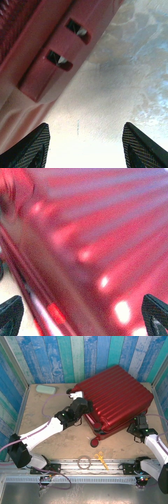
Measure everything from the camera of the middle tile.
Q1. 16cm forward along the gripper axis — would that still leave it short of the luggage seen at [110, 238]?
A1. nope

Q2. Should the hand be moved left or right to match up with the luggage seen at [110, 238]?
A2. right

